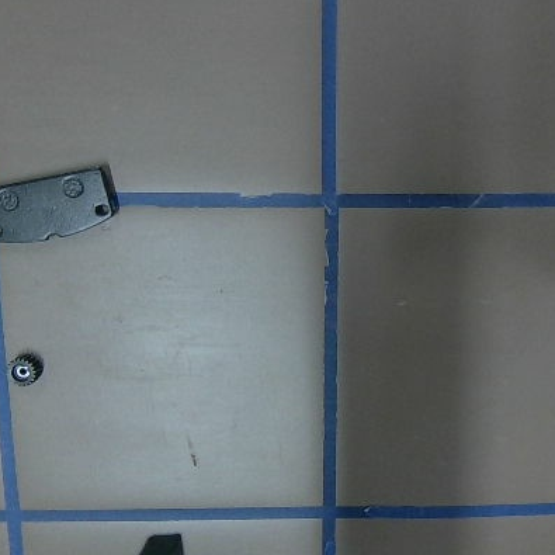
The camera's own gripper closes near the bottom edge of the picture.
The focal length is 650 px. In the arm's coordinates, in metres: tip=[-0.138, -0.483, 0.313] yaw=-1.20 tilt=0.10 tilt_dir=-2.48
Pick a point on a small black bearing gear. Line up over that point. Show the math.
Small black bearing gear: at (25, 367)
Where the gripper would land: (333, 303)
Error right in the image ≈ -0.222 m
Error up in the image ≈ -0.043 m
Image right, in the arm's axes = (cos(yaw), sin(yaw)) = (cos(-1.20), sin(-1.20)) = (0.362, -0.932)
Image up, in the arm's axes = (-sin(yaw), cos(yaw)) = (0.932, 0.362)
Move = error right × image right + error up × image up = -0.222 × (0.362, -0.932) + (-0.043) × (0.932, 0.362) = (-0.120, 0.191) m
Target = tip + move = (-0.138, -0.483) + (-0.120, 0.191) = (-0.258, -0.292) m
Length of the move = √((-0.120)² + 0.191²) = 0.226 m
Lined up before the move (within 0.02 m)? 0.226 ≥ 0.02, so no
